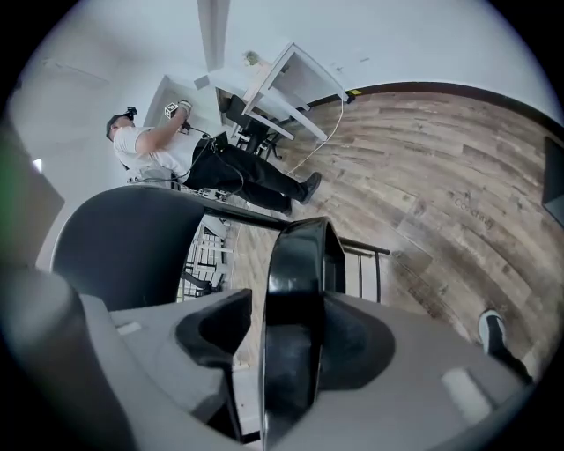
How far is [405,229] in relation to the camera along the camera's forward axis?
52.6cm

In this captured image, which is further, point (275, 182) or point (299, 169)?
point (299, 169)

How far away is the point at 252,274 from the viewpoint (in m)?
1.79

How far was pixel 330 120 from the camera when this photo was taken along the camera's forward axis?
1.15m

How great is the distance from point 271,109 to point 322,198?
6.631ft

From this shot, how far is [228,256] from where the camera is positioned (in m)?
3.07

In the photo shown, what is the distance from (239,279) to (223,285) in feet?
4.12

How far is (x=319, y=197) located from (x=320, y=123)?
0.97 metres

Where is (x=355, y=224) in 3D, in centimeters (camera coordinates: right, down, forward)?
(45.3, -0.6, 77.5)

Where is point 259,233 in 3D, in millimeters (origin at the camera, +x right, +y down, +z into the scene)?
(-348, 126, 1903)

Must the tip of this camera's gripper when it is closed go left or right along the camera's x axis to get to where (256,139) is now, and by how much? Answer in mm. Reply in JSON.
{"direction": "left", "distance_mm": 397}

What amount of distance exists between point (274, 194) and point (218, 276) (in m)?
3.07

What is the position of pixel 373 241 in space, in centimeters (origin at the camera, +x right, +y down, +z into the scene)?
(50.3, 9.3, 65.9)

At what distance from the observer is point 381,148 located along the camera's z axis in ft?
2.26

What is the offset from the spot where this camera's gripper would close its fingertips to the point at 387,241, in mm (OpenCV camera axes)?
(556, 35, 489)

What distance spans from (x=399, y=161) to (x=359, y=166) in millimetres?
273

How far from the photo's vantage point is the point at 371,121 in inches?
29.85

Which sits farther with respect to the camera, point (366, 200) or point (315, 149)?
point (315, 149)

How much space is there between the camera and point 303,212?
1.21 metres

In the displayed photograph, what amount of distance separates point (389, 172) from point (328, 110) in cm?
117.3

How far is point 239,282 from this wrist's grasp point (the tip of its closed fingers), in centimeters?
238.6

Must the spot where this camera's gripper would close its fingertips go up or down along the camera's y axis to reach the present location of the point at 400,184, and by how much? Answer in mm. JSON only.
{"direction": "up", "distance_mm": 278}

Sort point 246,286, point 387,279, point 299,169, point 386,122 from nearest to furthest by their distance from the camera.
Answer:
point 387,279 < point 386,122 < point 299,169 < point 246,286

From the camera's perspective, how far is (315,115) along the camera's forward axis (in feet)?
4.55

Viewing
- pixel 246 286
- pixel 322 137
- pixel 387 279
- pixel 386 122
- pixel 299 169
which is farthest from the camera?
pixel 246 286

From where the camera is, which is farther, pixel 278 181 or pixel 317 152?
pixel 317 152

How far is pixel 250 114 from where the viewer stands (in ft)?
4.50
